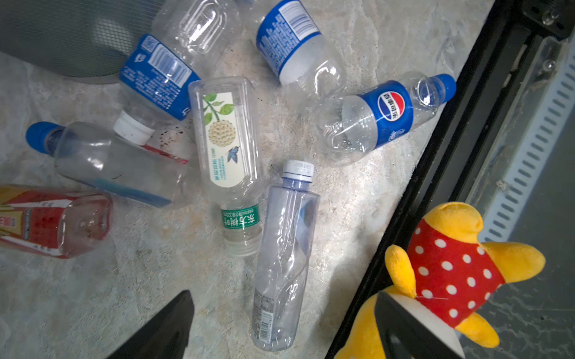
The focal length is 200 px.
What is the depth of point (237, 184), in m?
0.186
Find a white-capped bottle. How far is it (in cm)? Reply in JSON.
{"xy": [224, 110], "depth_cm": 17.5}
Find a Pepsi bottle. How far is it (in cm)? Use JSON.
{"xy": [356, 122], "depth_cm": 17.9}
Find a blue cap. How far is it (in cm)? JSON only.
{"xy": [446, 79], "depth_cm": 20.9}
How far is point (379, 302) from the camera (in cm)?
8.9
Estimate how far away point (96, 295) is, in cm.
24.3
